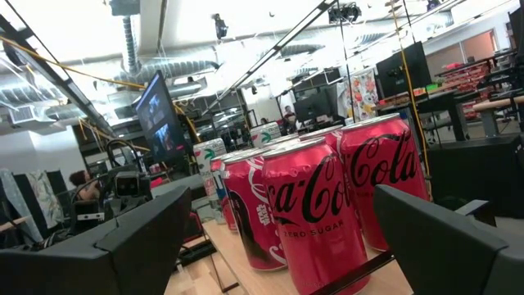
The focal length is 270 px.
- What's the lateral misalignment of the red cola can near (312, 206) relative to the jaws? Report lengths in millimetres. A rough figure will do. Count right as positive.
= 26
- What's the forward offset of the red cola can near (312, 206) from the fingertips along the tool axis? Report lengths in millimetres. A rough figure will do.
= 70
